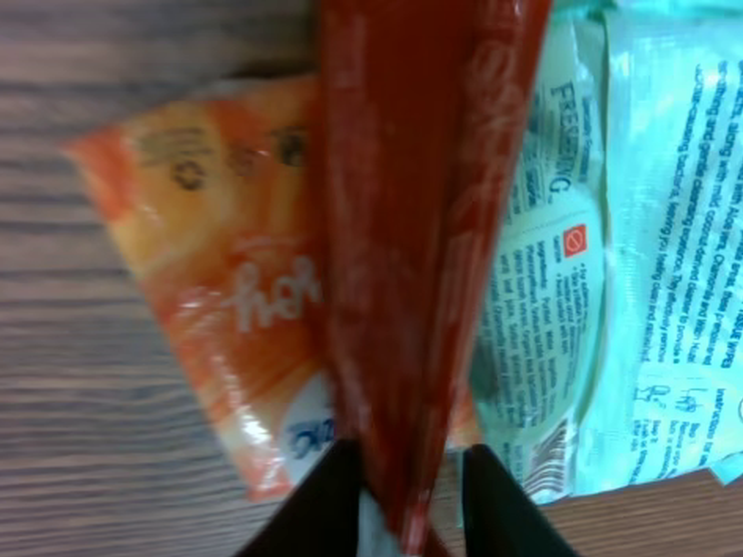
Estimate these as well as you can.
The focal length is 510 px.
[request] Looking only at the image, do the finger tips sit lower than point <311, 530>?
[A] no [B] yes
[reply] A
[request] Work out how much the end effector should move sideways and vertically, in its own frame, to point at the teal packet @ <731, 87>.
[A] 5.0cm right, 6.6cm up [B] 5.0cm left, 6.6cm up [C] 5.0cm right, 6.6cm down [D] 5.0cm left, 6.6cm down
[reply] A
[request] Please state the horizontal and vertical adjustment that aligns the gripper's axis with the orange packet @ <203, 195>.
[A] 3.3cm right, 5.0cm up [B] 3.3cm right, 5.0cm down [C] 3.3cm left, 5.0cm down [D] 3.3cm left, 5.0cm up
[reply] D
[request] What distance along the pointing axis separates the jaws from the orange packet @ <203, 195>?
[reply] 0.5cm
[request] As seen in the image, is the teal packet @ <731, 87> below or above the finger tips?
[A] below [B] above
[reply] B
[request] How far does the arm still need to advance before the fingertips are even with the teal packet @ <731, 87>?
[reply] 1.5cm
